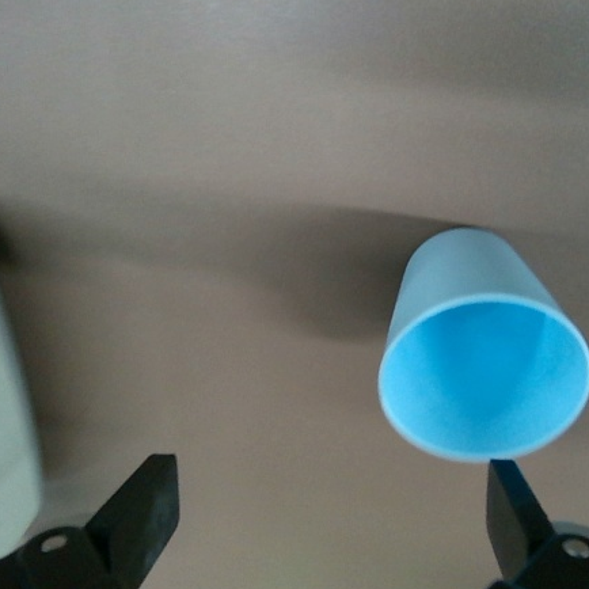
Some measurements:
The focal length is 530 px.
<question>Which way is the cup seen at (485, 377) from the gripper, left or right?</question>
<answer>Right</answer>
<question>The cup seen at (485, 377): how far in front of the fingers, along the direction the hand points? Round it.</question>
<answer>7 cm</answer>
